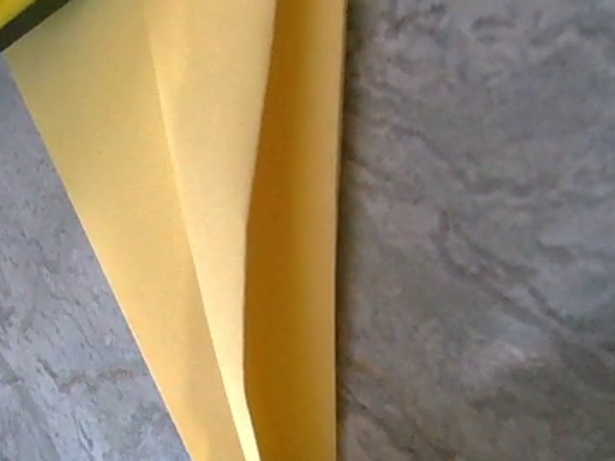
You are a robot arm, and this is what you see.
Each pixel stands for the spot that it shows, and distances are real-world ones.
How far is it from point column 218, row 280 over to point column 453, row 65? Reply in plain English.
The segment joining point column 218, row 280 and point column 453, row 65 has a length of 41 mm.
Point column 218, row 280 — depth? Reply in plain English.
Point column 218, row 280 lies at roughly 88 mm from the camera.
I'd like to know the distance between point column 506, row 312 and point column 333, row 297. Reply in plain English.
The 3D distance between point column 506, row 312 and point column 333, row 297 comes to 21 mm.
